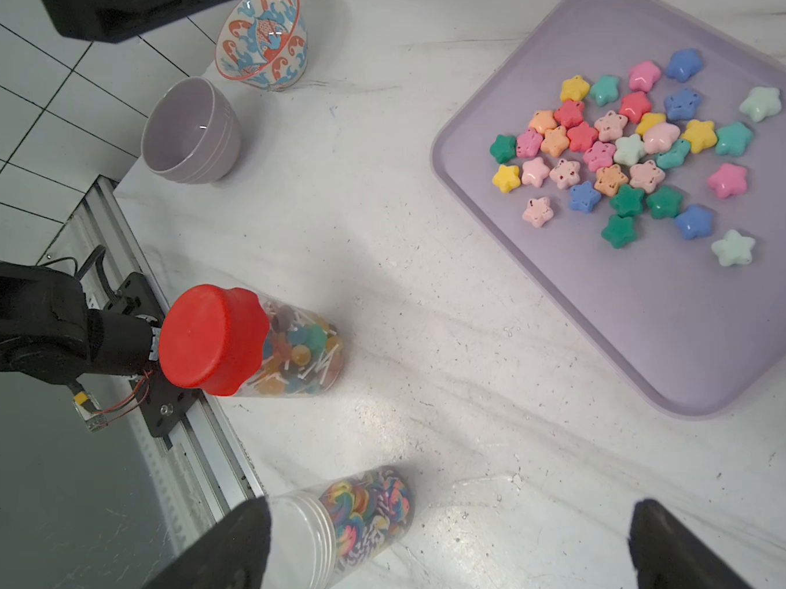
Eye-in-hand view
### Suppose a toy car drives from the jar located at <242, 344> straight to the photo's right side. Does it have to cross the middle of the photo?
Yes

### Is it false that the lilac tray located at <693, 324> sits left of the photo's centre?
Yes

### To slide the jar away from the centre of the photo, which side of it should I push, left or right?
Right

